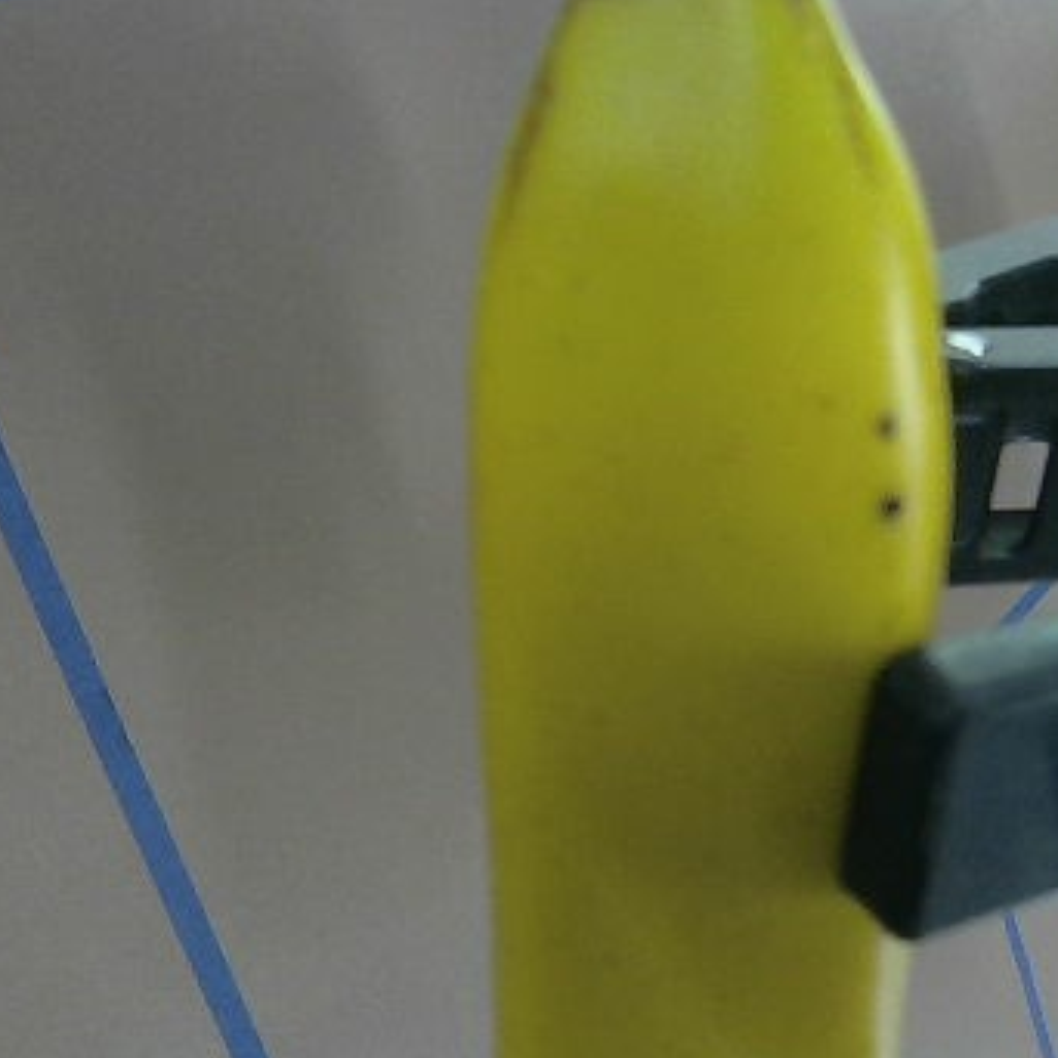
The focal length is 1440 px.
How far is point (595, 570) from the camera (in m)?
0.112
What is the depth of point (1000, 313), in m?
0.192
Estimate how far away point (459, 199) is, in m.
0.503
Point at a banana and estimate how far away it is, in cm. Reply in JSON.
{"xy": [716, 428], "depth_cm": 10.6}
